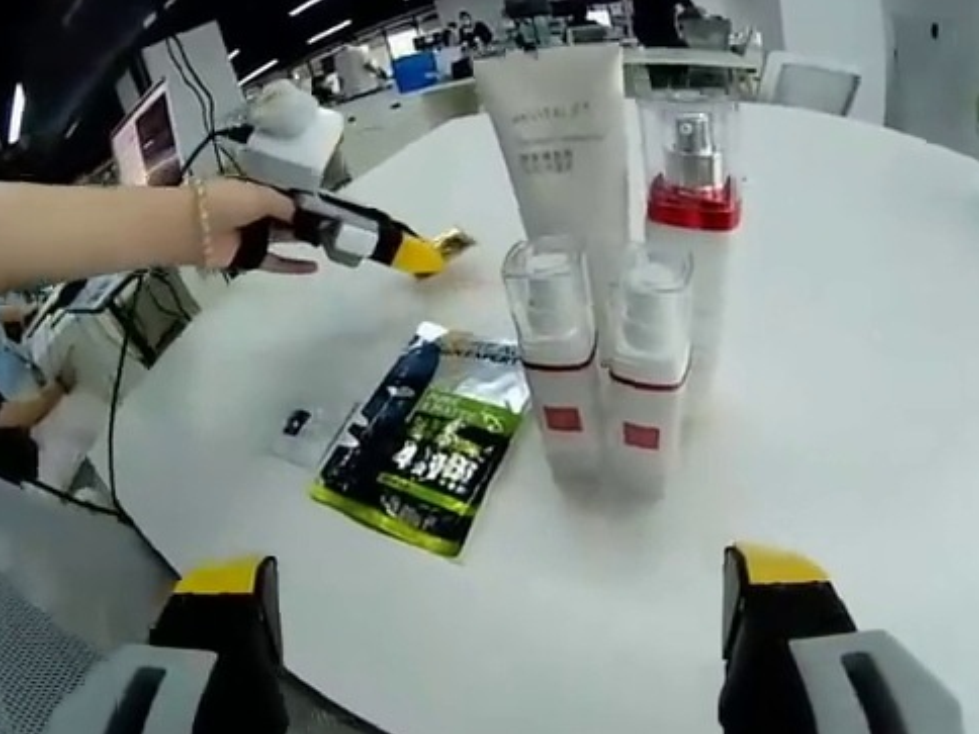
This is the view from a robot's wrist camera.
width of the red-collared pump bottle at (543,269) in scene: 3 centimeters.
